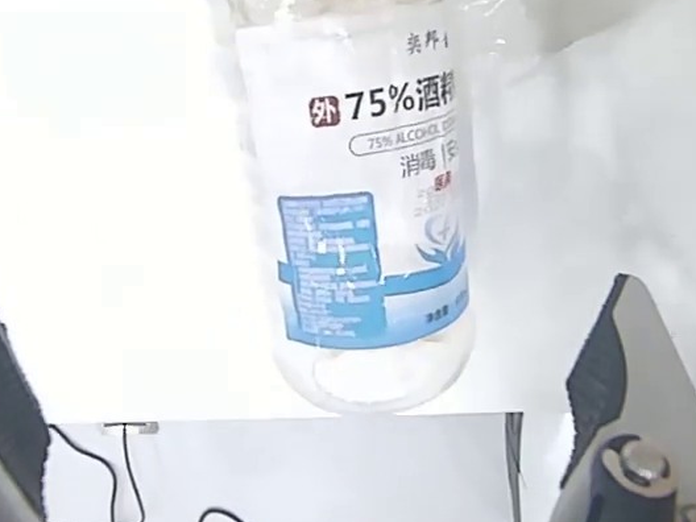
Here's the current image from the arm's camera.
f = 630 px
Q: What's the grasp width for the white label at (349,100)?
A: about 5.8 centimeters
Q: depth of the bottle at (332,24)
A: about 14.8 centimeters
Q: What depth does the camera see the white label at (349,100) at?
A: about 15.4 centimeters
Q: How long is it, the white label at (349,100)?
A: about 8.8 centimeters
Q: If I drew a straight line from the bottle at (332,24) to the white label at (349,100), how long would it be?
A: about 1.8 centimeters
